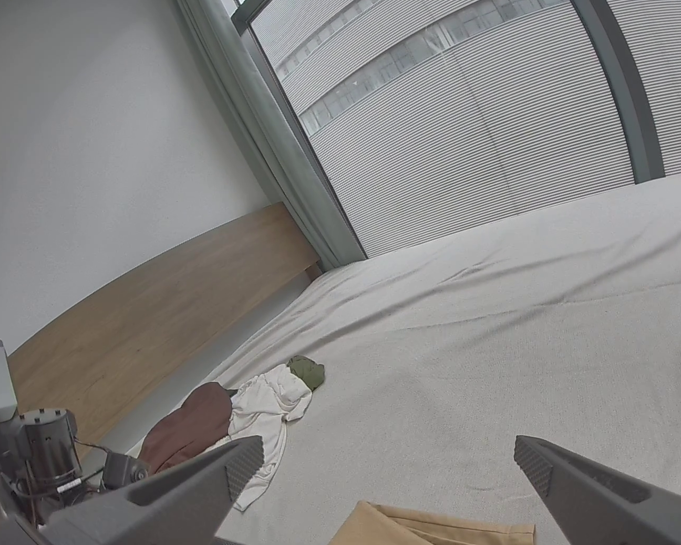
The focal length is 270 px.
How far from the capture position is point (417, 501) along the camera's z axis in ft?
0.70

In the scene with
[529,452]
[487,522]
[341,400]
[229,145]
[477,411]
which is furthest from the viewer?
[229,145]

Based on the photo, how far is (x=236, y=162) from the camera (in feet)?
4.73

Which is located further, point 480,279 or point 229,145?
point 229,145

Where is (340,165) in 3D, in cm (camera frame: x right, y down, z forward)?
(-1.1, -54.9, 137.7)

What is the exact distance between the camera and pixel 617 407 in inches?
6.35

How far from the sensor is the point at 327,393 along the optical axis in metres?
0.49

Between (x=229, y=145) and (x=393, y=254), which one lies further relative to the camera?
(x=229, y=145)

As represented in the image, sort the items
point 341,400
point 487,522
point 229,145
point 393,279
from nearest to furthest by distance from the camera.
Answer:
point 487,522
point 341,400
point 393,279
point 229,145

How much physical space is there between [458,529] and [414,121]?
1.31 m

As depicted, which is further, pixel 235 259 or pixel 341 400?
pixel 235 259

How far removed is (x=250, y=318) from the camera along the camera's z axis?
123.5 cm

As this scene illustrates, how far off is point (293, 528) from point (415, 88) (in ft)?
4.60

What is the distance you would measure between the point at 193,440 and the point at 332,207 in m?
1.16

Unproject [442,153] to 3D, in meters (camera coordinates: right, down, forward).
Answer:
(0.424, -0.524, 1.083)

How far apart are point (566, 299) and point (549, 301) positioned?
28mm

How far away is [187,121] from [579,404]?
5.779 ft

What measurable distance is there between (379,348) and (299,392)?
18.2 centimetres

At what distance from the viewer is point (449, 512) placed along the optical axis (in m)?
0.18

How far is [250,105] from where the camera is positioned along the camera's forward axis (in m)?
1.28

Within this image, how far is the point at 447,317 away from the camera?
19.62 inches

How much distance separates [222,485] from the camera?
6.4 cm

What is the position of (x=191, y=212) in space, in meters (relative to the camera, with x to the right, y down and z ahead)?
(-0.689, -0.283, 1.195)
